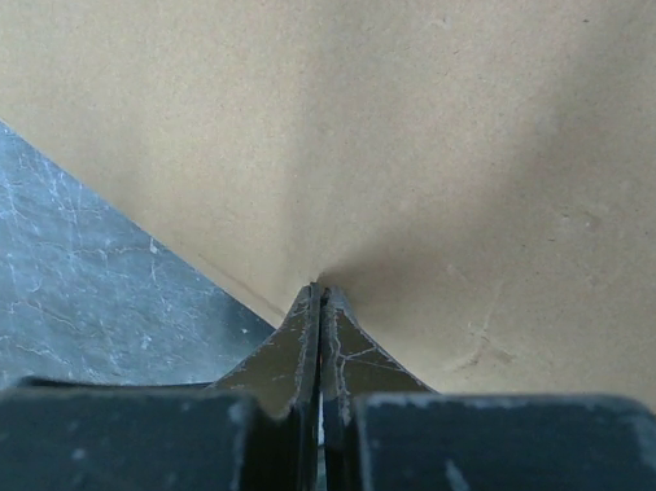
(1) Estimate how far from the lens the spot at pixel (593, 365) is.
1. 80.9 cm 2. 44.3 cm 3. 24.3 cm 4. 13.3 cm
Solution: 4
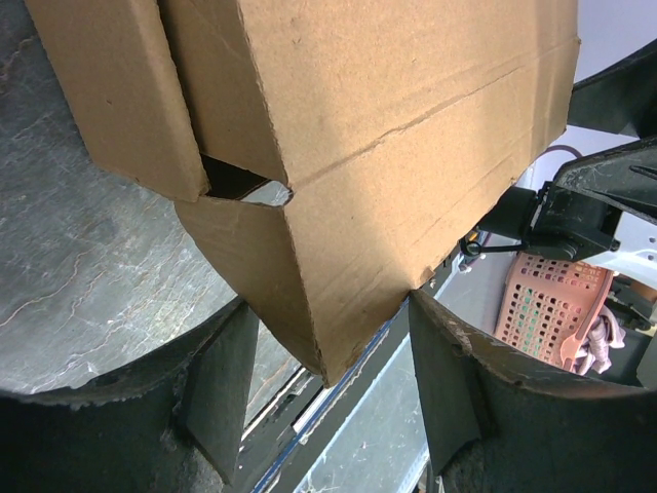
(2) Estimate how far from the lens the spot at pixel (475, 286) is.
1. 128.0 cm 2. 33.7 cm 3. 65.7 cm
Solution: 3
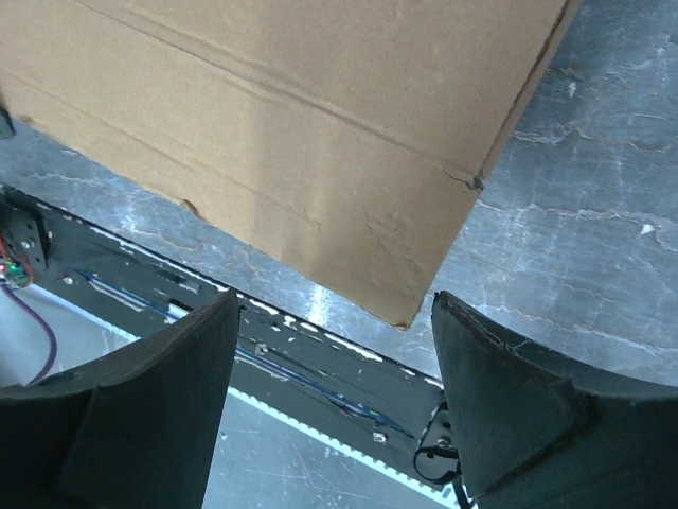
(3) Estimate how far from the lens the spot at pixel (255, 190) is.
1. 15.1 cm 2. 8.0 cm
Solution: 1
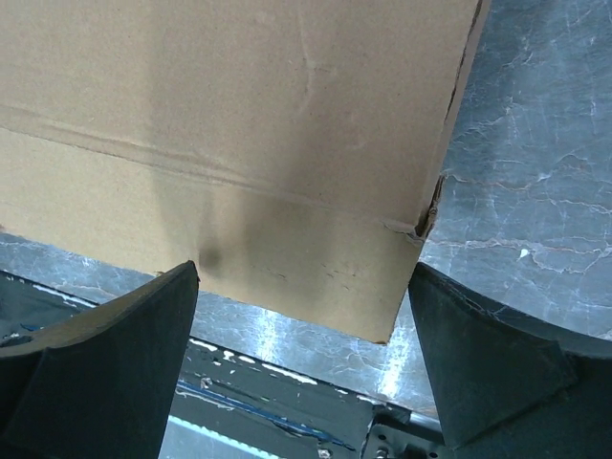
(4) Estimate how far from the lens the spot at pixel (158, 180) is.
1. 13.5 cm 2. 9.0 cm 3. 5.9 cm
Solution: 1
